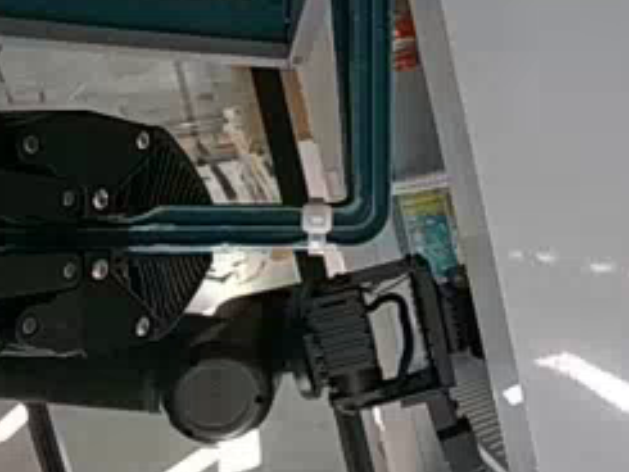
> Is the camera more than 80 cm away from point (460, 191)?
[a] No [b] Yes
a
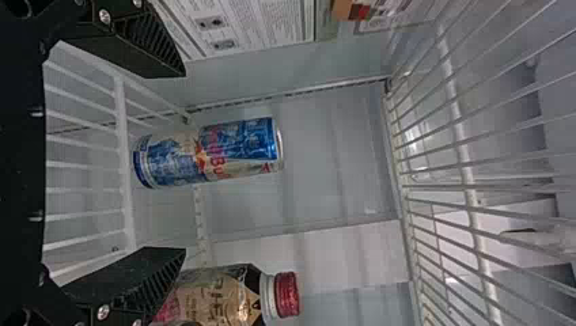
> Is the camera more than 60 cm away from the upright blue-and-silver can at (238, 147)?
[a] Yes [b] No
b
